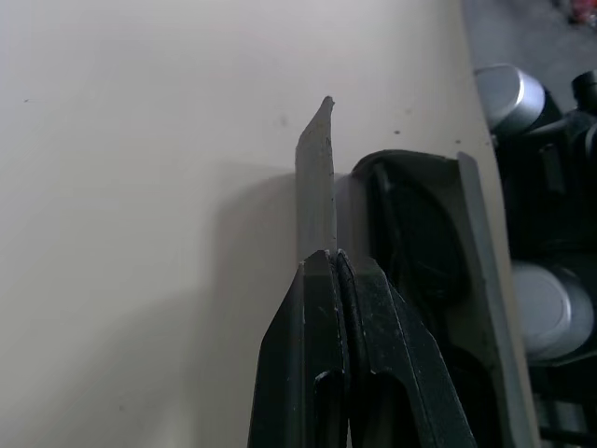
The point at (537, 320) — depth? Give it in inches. approx. 12.0 in
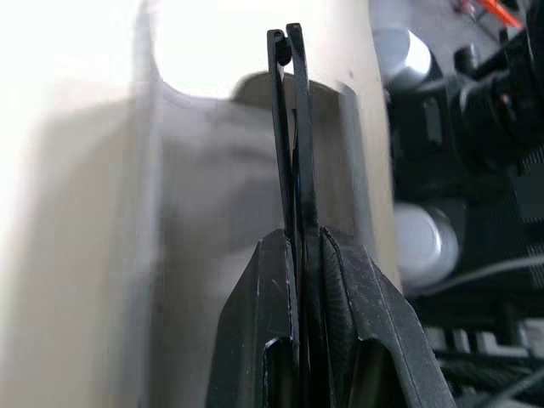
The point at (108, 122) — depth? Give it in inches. approx. 4.8 in
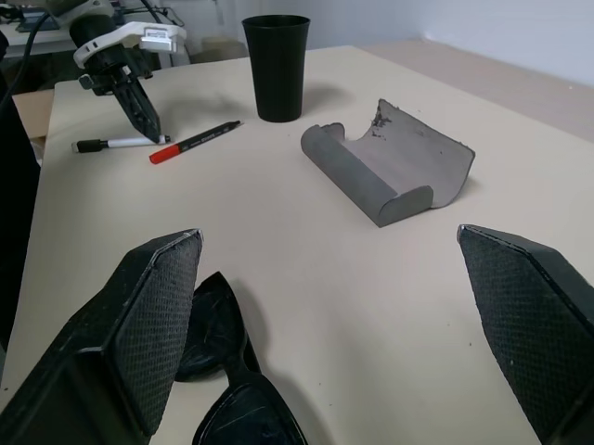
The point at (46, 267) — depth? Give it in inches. approx. 11.1 in
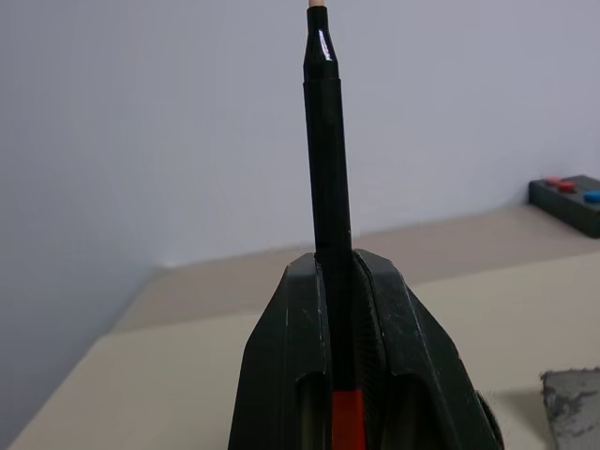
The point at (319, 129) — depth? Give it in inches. approx. 3.7 in
